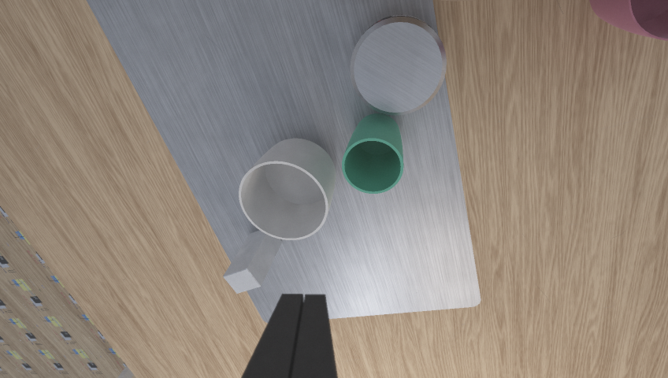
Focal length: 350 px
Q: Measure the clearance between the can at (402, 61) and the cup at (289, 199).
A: About 0.076 m
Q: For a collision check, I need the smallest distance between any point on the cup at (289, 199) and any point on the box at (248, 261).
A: About 0.045 m
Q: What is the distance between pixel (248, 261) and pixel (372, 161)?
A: About 0.183 m
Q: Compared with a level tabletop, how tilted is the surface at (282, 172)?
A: About 0 deg
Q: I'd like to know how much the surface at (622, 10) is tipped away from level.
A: About 89 deg
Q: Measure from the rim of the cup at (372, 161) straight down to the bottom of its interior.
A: About 0.078 m
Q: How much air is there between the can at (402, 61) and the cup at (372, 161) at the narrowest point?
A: About 0.008 m
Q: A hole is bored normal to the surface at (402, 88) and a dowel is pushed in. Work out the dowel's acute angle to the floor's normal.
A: About 0 deg
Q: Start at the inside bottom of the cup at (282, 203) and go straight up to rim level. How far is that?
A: About 0.066 m
